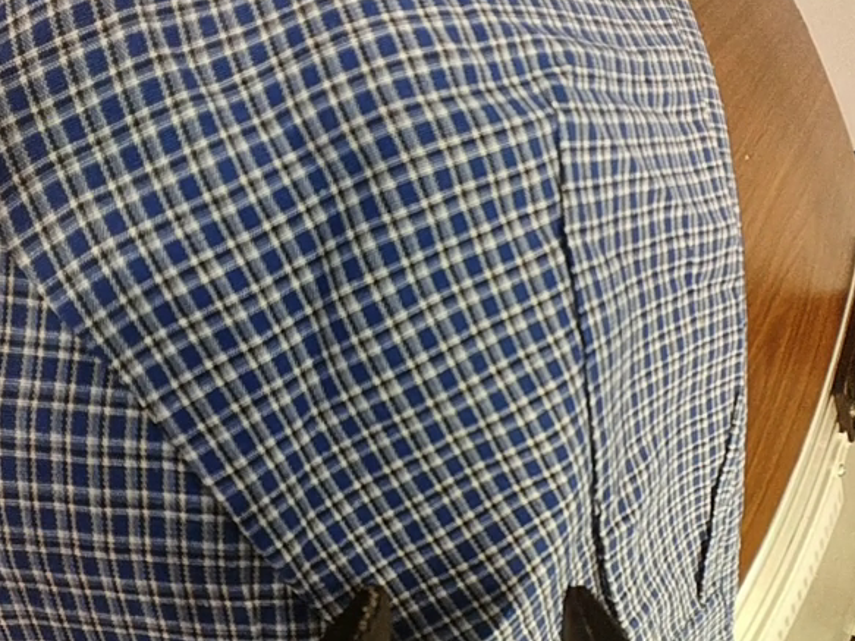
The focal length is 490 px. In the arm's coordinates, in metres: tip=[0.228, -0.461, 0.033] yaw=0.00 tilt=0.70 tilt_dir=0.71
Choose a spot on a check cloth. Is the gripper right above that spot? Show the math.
Check cloth: at (367, 288)
Spot straight below the gripper: (454, 594)
Offset right in the picture ≈ -0.019 m
Offset up in the picture ≈ 0.065 m
Picture right, in the arm's axes = (cos(yaw), sin(yaw)) = (cos(0.00), sin(0.00)) = (1.000, 0.000)
Picture up, in the arm's axes = (-sin(yaw), cos(yaw)) = (0.000, 1.000)
Move = offset right × picture right + offset up × picture up = -0.019 × (1.000, 0.000) + 0.065 × (0.000, 1.000) = (-0.019, 0.065) m
Target = tip + move = (0.228, -0.461) + (-0.019, 0.065) = (0.209, -0.396) m
Length of the move = √((-0.019)² + 0.065²) = 0.068 m
Lined up (within 0.02 m)? 0.068 ≥ 0.02, so no
